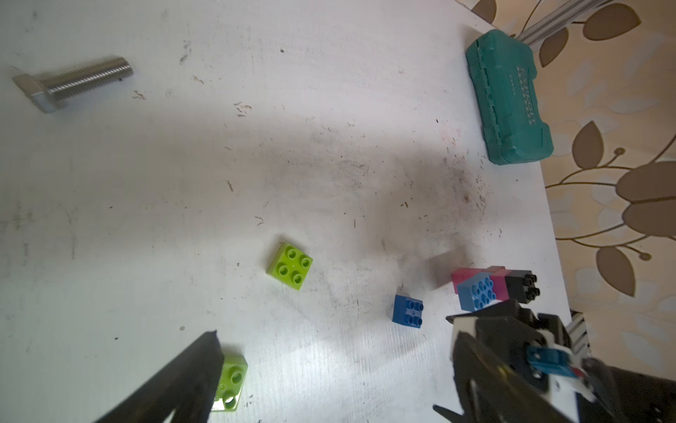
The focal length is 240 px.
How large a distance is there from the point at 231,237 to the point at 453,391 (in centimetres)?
36.4

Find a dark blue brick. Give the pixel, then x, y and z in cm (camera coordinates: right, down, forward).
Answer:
[407,310], at (8.7, 11.4, 28.9)

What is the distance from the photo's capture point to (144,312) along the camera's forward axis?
0.181 meters

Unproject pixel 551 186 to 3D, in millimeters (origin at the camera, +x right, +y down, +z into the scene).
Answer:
(604, -65, 657)

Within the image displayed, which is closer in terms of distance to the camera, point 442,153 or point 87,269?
point 87,269

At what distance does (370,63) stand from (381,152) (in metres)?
0.127

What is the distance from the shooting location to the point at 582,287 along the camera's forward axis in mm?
613

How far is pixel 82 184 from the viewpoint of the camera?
0.175 m

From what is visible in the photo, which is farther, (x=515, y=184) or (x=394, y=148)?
(x=515, y=184)

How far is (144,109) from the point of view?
200 mm

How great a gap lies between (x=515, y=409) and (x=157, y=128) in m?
0.273

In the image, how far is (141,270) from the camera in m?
0.184

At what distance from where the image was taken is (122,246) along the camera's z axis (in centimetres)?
18.0

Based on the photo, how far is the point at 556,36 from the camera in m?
0.638

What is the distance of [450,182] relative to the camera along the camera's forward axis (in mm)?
403

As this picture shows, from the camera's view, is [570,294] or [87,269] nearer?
[87,269]

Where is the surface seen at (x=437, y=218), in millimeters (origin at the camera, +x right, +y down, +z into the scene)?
(161, 11, 372)

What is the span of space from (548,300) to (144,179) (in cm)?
74.1
